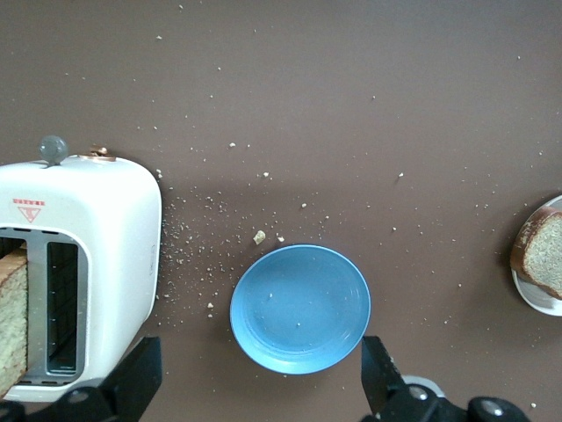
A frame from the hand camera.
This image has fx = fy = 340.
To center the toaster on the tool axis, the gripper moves 6 in to the left and 2 in up.
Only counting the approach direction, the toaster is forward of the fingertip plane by 5 in.
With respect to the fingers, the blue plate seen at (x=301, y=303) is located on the right.
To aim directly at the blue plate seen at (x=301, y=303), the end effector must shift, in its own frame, down.
